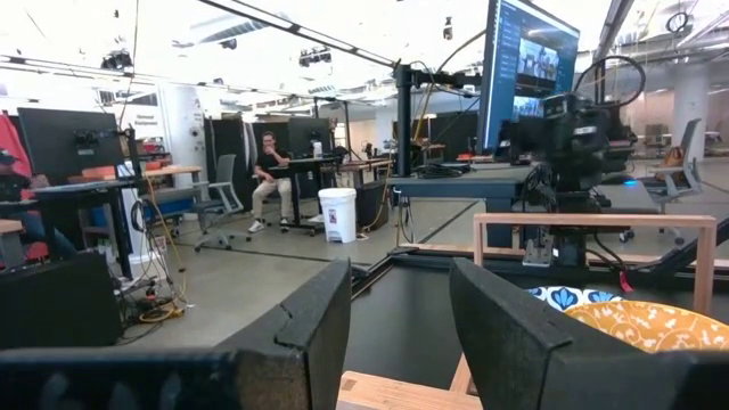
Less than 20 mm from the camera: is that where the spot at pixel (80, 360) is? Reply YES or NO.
NO
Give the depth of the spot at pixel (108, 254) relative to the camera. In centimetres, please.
That's 276 cm.
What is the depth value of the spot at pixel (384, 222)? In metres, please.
Maybe 4.49 m.
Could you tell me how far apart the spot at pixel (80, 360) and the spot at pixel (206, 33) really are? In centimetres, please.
About 534 cm.
